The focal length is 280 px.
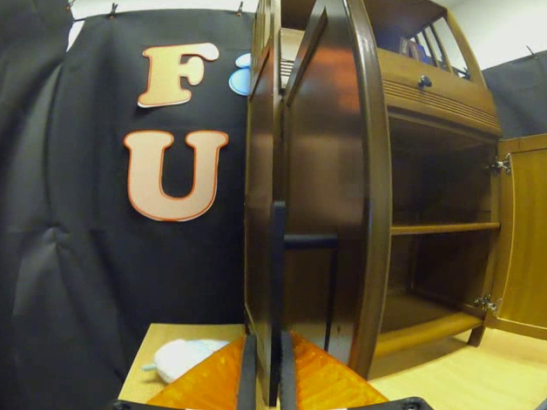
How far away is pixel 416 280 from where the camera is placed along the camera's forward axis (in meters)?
0.83

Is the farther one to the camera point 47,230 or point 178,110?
point 178,110

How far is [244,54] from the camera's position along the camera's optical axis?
2.835ft

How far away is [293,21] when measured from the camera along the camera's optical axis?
75.0 centimetres

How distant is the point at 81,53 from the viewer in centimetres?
70.3

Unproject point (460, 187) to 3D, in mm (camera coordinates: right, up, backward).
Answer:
(537, 59, -671)

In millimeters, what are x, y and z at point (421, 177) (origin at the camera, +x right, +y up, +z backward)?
(501, 109, -849)

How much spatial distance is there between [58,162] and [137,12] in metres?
0.79

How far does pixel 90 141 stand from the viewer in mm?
752

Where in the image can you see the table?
(477, 406)

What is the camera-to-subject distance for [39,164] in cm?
59.7

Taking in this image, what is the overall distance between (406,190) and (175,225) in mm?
743

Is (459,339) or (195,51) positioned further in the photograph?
(195,51)

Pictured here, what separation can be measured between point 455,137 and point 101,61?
113.9cm

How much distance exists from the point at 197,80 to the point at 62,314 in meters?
0.96

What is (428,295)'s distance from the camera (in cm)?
75.8

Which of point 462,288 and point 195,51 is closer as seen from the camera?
point 462,288

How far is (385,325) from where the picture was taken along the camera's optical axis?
60.2 cm
